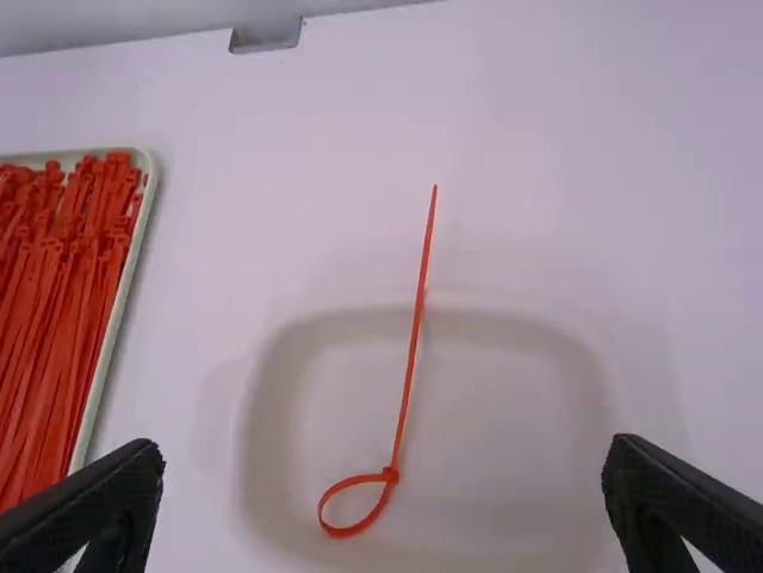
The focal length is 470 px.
Input: If the image were flipped top to bottom before planning, on which side, right or left, would the pale tray seen at column 118, row 300 appear?
Output: left
Input: To keep clear of the small grey bracket seen at column 265, row 36, which way should the gripper head, left or right, from the camera's view?
Output: right
Input: If x were measured leftward from the right edge, which of the white dish seen at column 132, row 244 and the image centre would have the higher x, the centre or the object?
Output: the object
